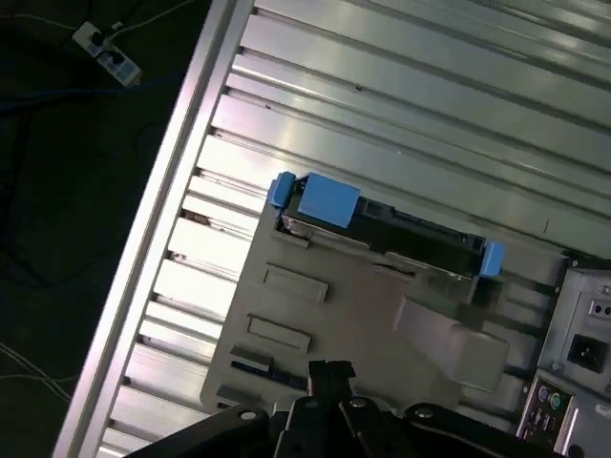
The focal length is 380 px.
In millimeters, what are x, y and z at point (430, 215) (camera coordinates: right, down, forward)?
(116, -16, 345)

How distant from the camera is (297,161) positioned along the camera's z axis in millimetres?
349

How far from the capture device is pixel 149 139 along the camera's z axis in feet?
3.879

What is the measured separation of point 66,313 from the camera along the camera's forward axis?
1.172 meters

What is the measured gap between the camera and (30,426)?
116.2 cm

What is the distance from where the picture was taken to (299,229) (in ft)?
0.766

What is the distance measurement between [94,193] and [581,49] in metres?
1.230

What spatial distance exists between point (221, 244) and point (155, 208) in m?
0.069

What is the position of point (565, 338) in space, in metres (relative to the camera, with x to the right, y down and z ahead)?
(0.226, 0.091, 0.323)

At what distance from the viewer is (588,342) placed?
0.991 feet

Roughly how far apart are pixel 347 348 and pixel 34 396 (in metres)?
1.274

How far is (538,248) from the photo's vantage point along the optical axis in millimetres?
347

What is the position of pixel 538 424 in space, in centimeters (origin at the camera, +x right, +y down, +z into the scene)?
(19.5, 15.8, 31.1)

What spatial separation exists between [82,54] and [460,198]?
1.299 metres

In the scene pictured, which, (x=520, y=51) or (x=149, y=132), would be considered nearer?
(x=520, y=51)

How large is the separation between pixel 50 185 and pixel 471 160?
125.7 centimetres

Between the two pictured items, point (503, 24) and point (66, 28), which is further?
point (66, 28)

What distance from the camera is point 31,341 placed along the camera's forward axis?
3.837 feet

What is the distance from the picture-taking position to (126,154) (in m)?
1.180

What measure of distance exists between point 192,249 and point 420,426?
27.6cm
